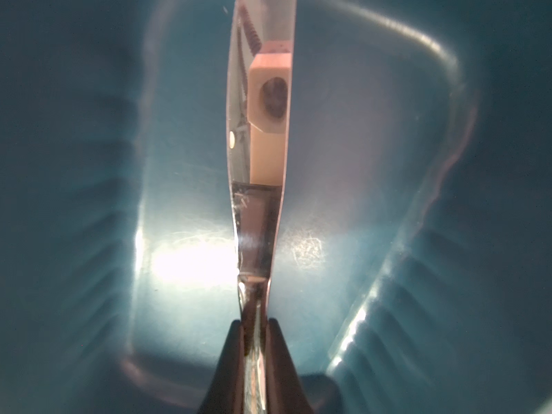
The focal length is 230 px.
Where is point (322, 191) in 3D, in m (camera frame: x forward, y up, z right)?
(0.118, 0.007, 0.022)

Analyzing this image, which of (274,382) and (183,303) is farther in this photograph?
(183,303)

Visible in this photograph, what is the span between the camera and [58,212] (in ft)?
0.24

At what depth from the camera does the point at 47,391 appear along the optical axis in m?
0.09

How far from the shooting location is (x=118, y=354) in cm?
13.6

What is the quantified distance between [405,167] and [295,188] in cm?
5.3

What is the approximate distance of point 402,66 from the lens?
10.2 cm

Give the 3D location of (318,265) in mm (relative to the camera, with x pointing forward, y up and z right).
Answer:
(132, -30, 23)

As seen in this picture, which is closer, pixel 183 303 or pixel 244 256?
pixel 244 256

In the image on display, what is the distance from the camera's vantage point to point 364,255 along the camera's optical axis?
0.13 metres

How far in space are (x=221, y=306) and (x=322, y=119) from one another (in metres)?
0.11

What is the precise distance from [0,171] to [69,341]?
7.9 cm

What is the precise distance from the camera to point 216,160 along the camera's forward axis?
0.11 metres

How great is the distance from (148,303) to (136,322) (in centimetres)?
1.7

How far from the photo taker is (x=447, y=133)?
113mm

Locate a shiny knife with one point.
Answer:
(258,143)

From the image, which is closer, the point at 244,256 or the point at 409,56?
the point at 244,256

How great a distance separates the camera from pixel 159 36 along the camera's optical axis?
0.09 metres
